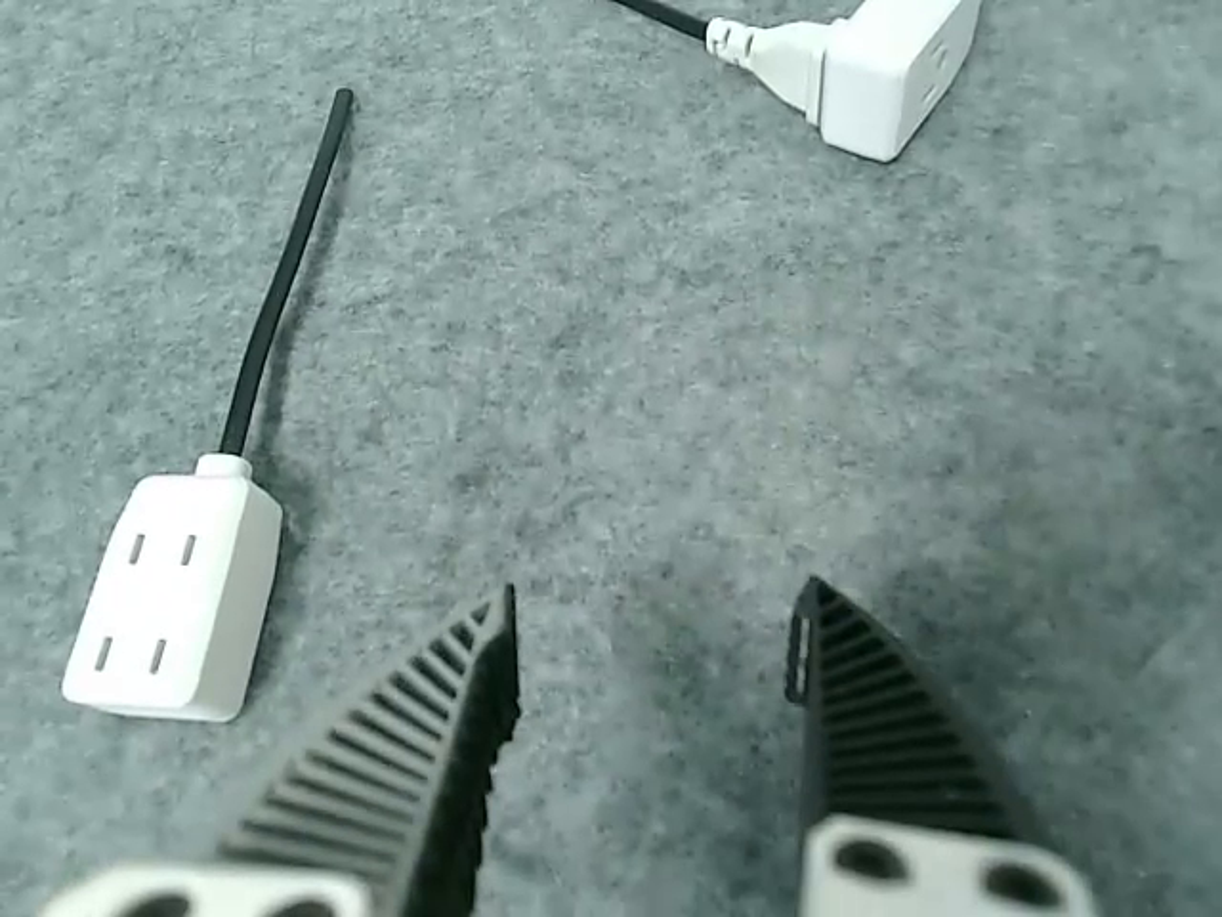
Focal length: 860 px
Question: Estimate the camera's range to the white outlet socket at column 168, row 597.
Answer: about 6.2 inches

